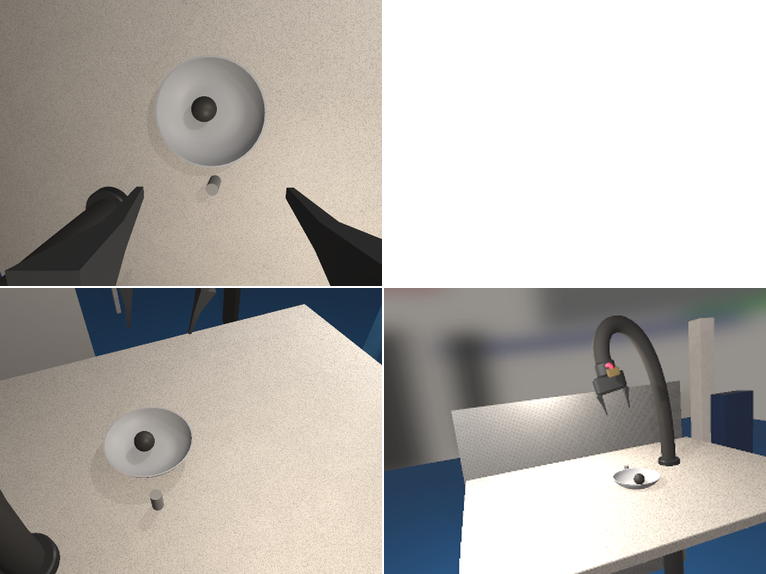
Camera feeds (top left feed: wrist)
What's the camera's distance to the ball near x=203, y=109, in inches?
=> 14.0 inches.
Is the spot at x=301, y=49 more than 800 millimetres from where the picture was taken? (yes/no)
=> No.
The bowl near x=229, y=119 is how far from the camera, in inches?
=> 15.3 inches.
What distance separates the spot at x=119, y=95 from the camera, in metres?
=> 0.428 metres.
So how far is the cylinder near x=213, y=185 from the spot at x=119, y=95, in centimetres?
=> 22.4 centimetres.
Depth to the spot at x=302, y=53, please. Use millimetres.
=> 345 millimetres.
